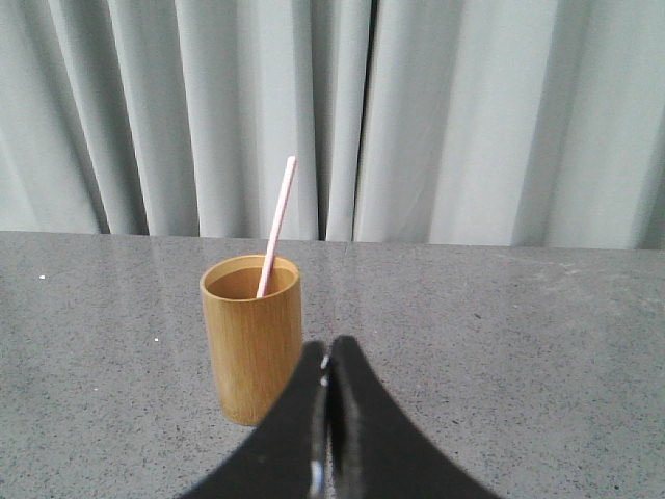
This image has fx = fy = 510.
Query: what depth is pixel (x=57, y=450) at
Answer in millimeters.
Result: It's about 428 mm away.
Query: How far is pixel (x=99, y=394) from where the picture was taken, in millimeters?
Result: Roughly 488 mm.
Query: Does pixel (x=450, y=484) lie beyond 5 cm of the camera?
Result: yes
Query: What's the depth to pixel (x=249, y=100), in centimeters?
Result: Looks like 73.9 cm.
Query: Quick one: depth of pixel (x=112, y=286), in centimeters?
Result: 67.2 cm from the camera.
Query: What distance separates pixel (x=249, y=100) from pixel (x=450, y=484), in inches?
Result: Roughly 28.6 in.
